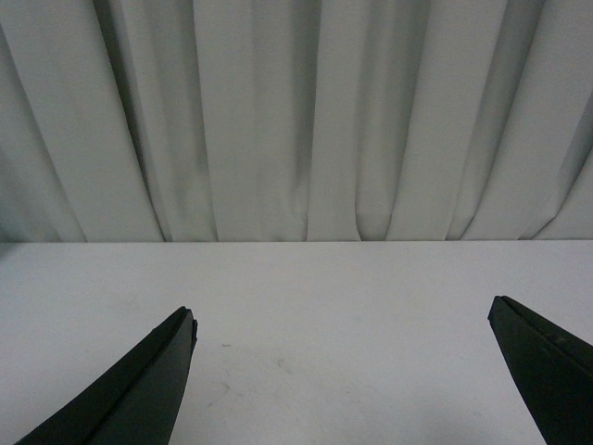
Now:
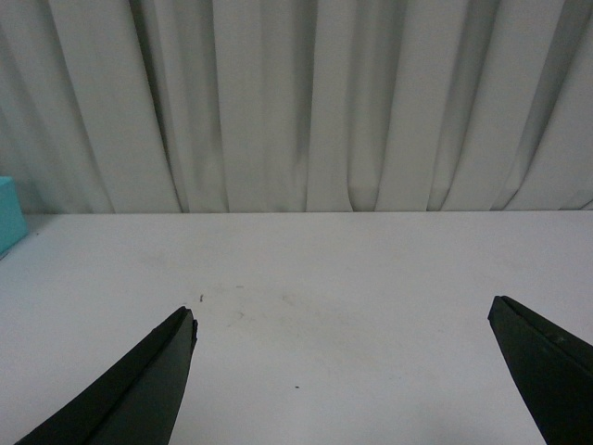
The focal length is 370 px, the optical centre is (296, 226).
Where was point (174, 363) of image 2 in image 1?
on the gripper
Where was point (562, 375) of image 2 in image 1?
on the gripper
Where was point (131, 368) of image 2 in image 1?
on the gripper
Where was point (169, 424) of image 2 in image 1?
on the gripper
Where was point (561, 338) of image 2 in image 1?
on the gripper
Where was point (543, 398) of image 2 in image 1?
on the gripper
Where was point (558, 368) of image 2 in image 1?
on the gripper
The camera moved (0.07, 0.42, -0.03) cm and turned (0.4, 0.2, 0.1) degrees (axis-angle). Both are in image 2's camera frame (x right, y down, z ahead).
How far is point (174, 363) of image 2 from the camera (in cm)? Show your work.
Match in image 1: it moves with the camera, so can't triangulate
Depth ≈ 8.7 cm
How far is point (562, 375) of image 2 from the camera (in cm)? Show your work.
Match in image 1: it moves with the camera, so can't triangulate
Depth ≈ 7.6 cm
